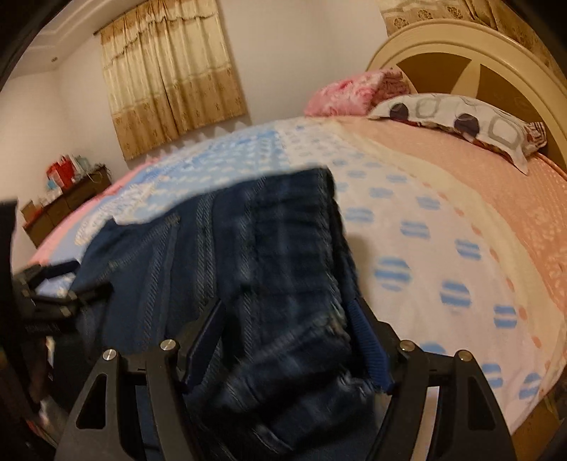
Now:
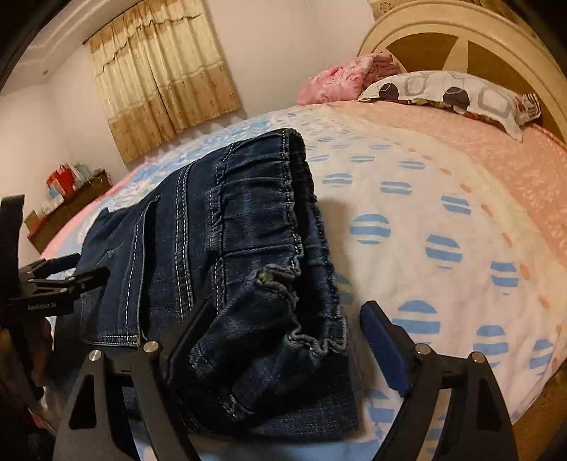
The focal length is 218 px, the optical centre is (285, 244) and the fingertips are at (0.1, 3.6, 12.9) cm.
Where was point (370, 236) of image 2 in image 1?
[393, 281]
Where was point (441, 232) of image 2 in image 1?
[454, 278]
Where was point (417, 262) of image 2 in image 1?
[433, 307]
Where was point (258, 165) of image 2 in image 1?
[295, 204]
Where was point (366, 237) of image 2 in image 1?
[389, 282]
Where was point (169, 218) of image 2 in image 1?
[191, 242]
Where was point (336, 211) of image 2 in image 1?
[361, 251]
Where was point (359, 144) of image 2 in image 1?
[375, 173]
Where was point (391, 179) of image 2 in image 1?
[410, 219]
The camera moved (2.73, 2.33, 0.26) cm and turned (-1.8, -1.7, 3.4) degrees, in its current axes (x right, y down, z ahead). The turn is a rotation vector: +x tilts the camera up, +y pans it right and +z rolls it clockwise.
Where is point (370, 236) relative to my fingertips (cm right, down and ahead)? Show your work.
Match in image 1: (393, 281)
Lens distortion: too large to triangulate
Depth ≈ 14.1 cm
Right of the camera ≈ 5.9 cm
Down from the camera ≈ -0.5 cm
Offset = (right, down, depth) - fingertips = (5.9, -0.5, 14.1) - (0.1, 3.6, 12.9) = (5.8, -4.1, 1.2) cm
Is that point where the fingertips would close? no
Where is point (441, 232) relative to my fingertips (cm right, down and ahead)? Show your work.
Match in image 1: (454, 278)
Lens distortion: too large to triangulate
Depth ≈ 12.7 cm
Right of the camera ≈ 11.2 cm
Down from the camera ≈ -0.9 cm
Offset = (right, down, depth) - fingertips = (11.2, -0.9, 12.7) - (0.1, 3.6, 12.9) = (11.1, -4.5, -0.2) cm
Is that point where the fingertips would close? no
